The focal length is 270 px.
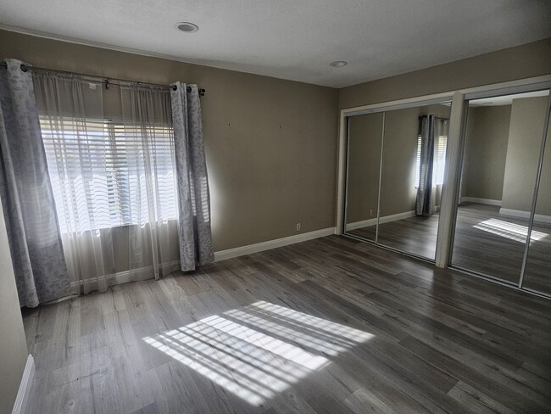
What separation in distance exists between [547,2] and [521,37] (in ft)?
2.40

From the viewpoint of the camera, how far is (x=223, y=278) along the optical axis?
3.43m

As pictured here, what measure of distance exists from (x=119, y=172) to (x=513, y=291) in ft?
15.0

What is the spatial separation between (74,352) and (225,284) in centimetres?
151

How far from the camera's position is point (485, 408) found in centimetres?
163

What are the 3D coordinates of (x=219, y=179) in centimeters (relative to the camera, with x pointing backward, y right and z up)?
(-378, -78, 38)

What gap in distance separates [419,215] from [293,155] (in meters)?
2.44

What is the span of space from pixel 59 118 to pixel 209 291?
233cm

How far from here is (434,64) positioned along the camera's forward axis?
3475 millimetres

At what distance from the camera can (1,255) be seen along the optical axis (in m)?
1.65

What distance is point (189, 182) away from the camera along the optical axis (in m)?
3.39

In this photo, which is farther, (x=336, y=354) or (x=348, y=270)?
(x=348, y=270)

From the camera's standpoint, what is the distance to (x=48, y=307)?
2.75m

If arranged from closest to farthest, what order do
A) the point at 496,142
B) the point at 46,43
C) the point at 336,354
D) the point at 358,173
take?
the point at 336,354 → the point at 46,43 → the point at 496,142 → the point at 358,173

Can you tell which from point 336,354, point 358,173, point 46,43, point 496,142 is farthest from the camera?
point 358,173

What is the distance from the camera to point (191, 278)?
3418mm

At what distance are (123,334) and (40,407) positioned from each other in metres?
0.72

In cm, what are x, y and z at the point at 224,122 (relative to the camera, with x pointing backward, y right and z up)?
(-372, -70, 115)

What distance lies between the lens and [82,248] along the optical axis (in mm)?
2965

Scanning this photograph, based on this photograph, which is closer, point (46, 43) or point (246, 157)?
point (46, 43)

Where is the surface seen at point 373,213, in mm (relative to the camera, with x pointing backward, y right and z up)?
(-5059, 1811, -118)

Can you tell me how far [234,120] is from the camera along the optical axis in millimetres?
3805
